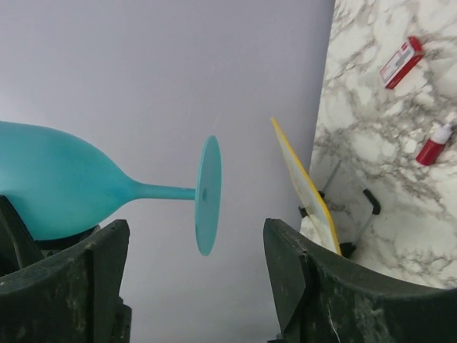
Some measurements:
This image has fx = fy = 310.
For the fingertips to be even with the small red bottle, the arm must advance 20.2 cm.
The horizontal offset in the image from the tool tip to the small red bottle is 29.8 cm to the right.
